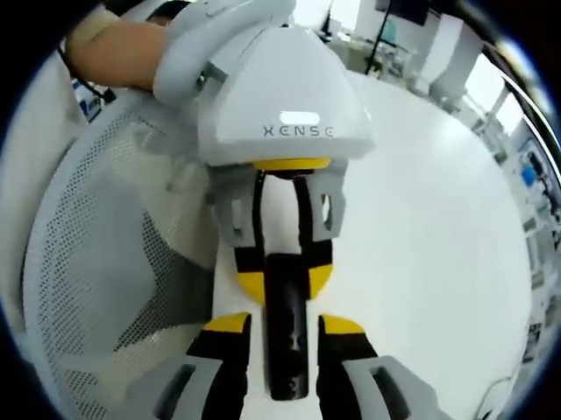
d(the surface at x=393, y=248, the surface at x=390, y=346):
12.4 cm
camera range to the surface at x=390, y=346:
15.3 cm
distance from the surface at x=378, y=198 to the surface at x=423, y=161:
18.2 cm
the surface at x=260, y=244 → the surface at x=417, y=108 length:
64.7 cm
